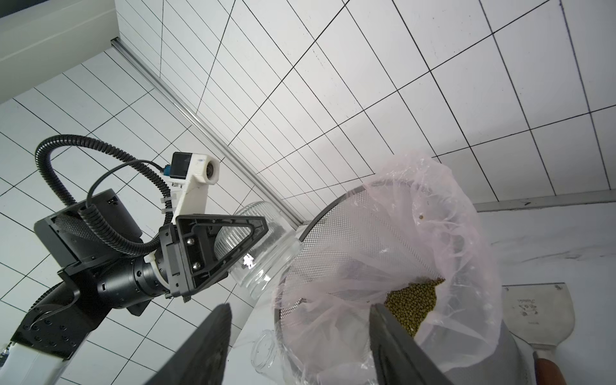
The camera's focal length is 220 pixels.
For pointing at the wooden handle @ (533, 316), the required shift in the wrist image is down.
To grasp the wooden handle @ (533, 316), the jaws have to slide right.
Moving straight along its axis, the tool tip reaches the level of the wooden handle @ (533, 316) after 14.3 cm.
